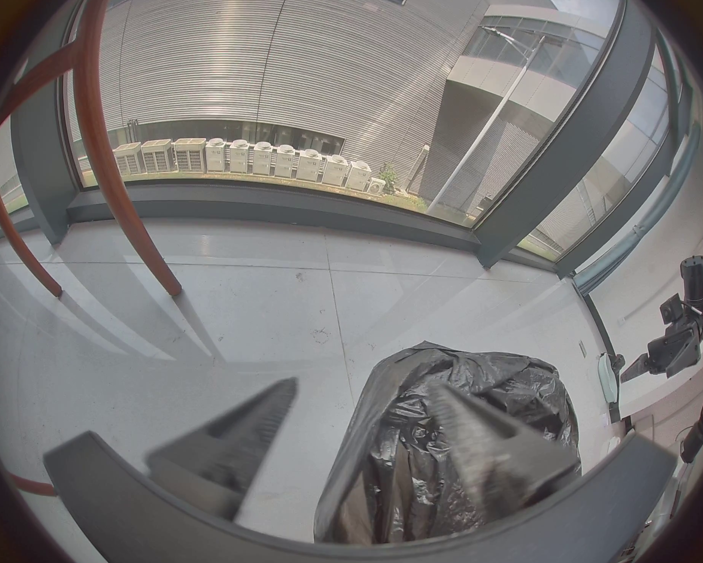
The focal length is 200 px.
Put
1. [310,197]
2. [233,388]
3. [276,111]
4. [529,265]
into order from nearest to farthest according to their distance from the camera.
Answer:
1. [233,388]
2. [276,111]
3. [310,197]
4. [529,265]

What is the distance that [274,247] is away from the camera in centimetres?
40.6

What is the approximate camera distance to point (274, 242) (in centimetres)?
41.3

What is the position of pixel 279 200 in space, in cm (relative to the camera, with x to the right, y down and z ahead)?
(-16.7, -18.6, 42.4)

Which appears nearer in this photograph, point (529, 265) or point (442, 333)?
point (442, 333)

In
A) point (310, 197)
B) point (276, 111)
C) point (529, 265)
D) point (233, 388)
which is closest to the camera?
point (233, 388)

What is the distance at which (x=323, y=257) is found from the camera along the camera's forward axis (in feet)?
1.434

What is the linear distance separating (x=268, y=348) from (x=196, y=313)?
5.38 inches

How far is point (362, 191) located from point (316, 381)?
48.1 cm

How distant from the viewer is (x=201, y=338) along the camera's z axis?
0.259 m

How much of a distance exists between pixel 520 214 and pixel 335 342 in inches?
29.45

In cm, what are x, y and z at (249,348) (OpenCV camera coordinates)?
(-16.0, 10.4, 28.2)

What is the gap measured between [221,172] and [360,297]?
0.445 m

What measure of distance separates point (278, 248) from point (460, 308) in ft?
1.610

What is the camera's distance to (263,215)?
42.3 cm

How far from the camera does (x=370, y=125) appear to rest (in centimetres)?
38.2

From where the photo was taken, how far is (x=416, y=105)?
13.74 inches

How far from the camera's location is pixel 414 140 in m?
0.423

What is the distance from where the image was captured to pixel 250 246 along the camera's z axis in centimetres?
38.5

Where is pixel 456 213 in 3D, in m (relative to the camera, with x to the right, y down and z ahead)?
(0.389, -0.252, 0.656)

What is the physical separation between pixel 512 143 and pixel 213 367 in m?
0.932

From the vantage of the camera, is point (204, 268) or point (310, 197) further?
point (310, 197)

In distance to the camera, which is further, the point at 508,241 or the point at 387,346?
the point at 508,241
